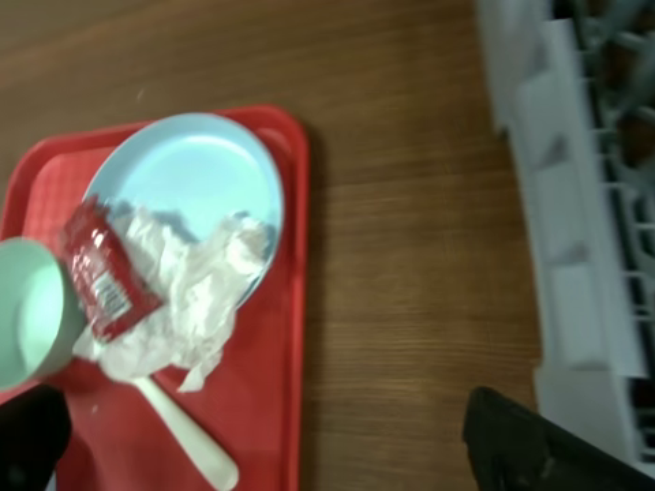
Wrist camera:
Q: Relative to the red wrapper, is the camera's pointing error a rightward one?
A: yes
Q: Should a hand pushing the red wrapper toward the gripper rest on its left side, camera's view?
A: yes
